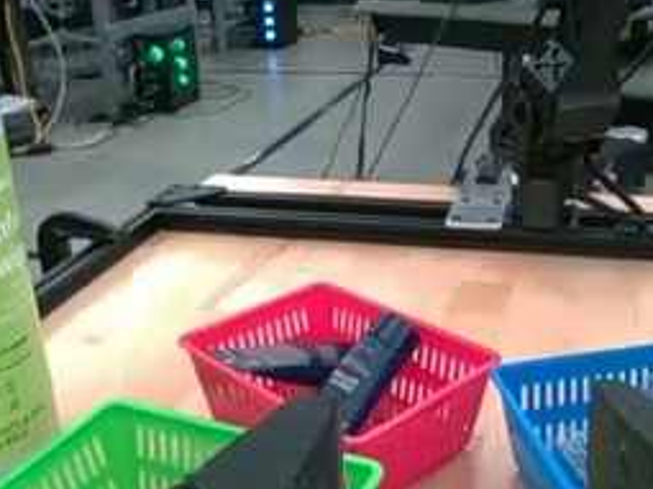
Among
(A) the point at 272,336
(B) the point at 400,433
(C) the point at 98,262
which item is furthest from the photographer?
(C) the point at 98,262

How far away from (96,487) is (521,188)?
473 millimetres

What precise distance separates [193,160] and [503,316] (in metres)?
2.914

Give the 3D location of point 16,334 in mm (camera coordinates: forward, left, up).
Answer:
(456, 166, -48)

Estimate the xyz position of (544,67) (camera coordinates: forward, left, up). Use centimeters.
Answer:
(67.3, -17.9, 14.5)

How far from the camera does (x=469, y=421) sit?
18.48 inches

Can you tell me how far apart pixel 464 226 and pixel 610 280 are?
0.500 feet

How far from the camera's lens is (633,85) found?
4.207ft

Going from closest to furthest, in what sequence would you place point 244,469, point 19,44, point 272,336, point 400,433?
point 244,469, point 400,433, point 272,336, point 19,44

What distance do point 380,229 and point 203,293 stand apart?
195mm

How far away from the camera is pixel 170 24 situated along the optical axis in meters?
4.404

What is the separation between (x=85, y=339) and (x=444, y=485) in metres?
0.325

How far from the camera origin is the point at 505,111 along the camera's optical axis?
728 millimetres

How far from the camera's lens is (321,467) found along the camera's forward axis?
0.085 metres

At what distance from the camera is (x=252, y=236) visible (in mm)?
858

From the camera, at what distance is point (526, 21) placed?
1.375 m

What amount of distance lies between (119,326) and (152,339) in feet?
0.129

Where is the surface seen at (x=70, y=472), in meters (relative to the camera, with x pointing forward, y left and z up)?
(0.409, 0.124, -0.111)

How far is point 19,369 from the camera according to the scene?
0.461m

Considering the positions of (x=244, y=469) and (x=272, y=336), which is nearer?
(x=244, y=469)

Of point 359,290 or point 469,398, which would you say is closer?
point 469,398

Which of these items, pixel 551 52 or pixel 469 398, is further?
pixel 551 52

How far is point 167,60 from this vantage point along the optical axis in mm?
4371
